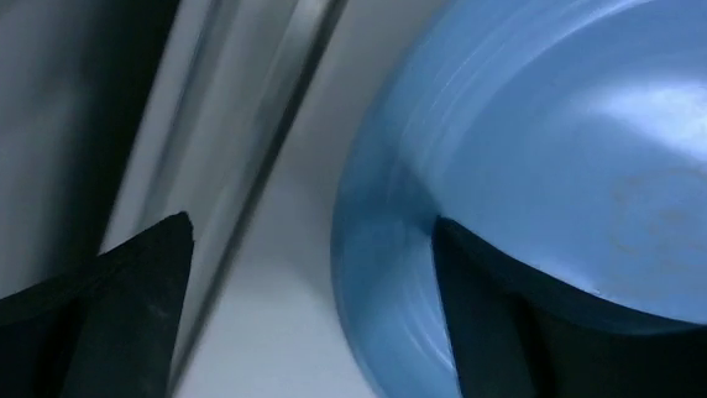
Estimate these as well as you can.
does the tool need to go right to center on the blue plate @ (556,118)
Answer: yes
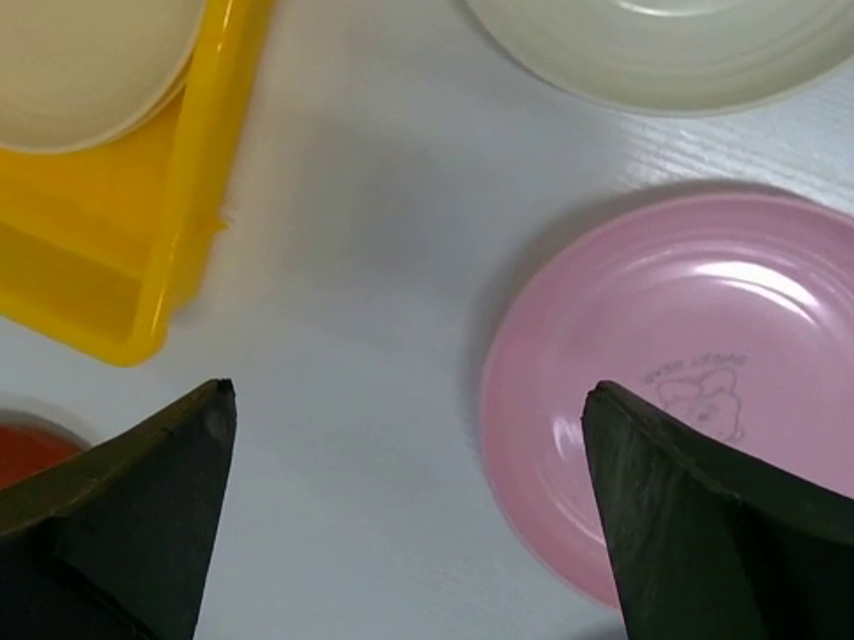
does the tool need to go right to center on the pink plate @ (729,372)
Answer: yes
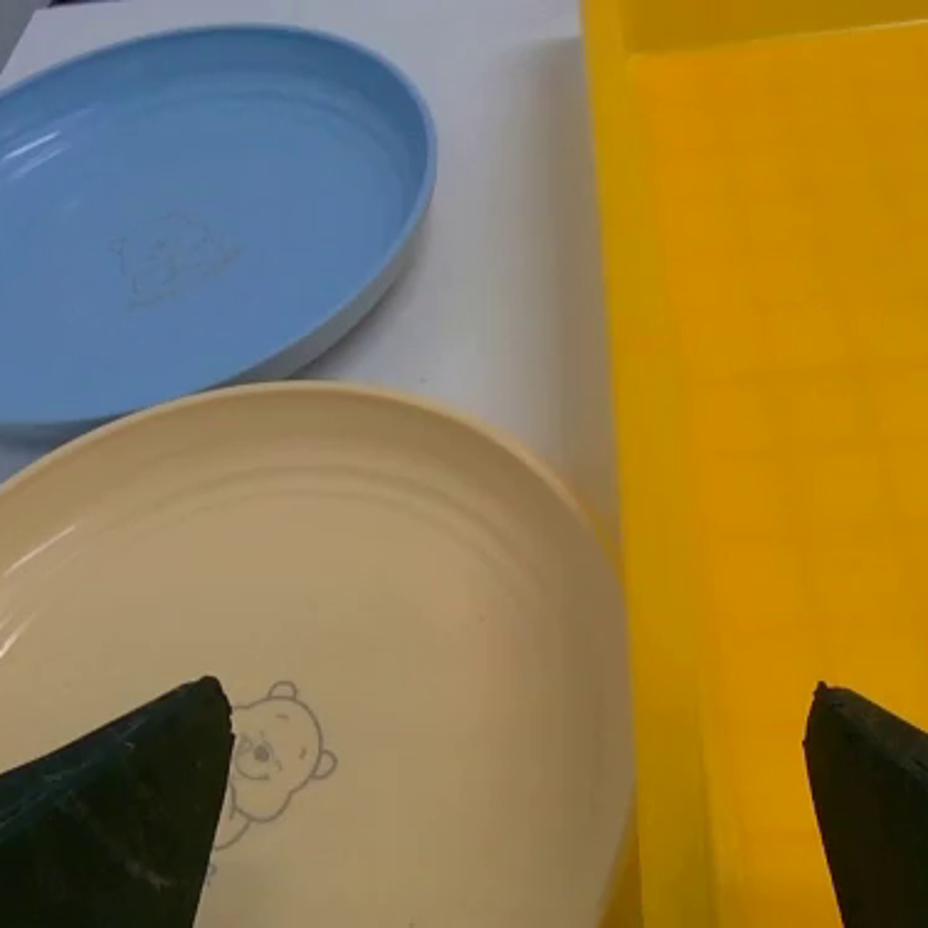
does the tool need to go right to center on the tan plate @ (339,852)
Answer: no
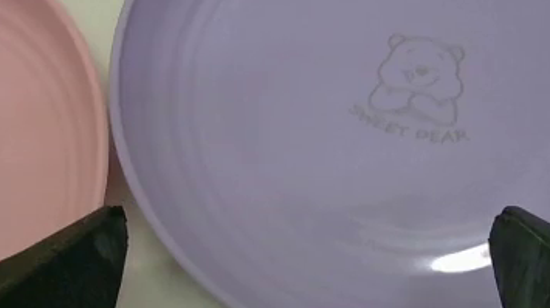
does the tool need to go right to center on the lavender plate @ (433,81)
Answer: yes
